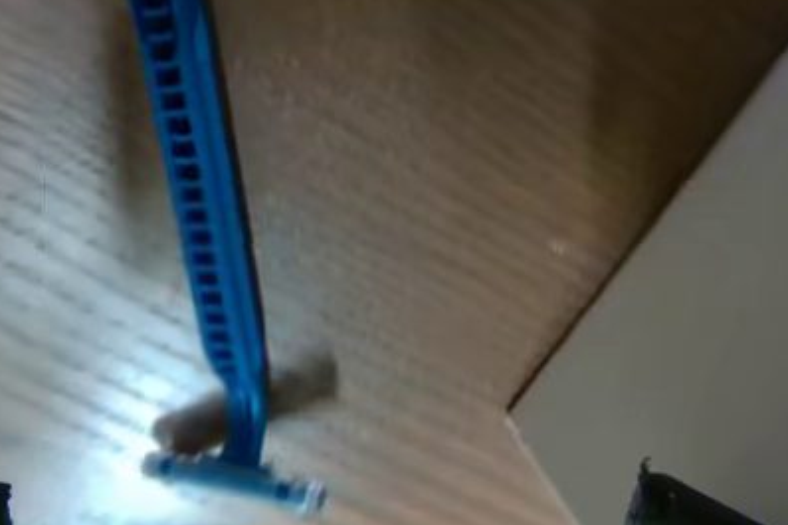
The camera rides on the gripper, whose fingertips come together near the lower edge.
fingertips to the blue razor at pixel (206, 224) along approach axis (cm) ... 5
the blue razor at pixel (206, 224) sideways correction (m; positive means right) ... -0.02
